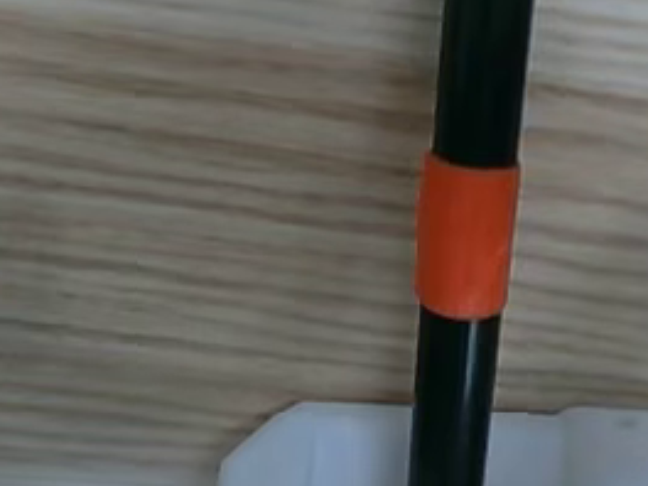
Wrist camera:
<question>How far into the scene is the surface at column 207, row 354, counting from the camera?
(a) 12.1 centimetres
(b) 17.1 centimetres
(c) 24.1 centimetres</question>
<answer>(b) 17.1 centimetres</answer>
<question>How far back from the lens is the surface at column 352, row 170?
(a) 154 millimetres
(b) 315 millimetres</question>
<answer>(a) 154 millimetres</answer>
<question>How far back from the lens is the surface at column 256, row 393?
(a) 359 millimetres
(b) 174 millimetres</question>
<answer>(b) 174 millimetres</answer>
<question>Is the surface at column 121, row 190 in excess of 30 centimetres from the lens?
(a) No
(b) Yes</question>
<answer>(a) No</answer>
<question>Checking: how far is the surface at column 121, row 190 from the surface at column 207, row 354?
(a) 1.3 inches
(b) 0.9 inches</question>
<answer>(a) 1.3 inches</answer>
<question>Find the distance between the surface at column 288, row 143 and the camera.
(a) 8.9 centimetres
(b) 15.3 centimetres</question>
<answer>(b) 15.3 centimetres</answer>
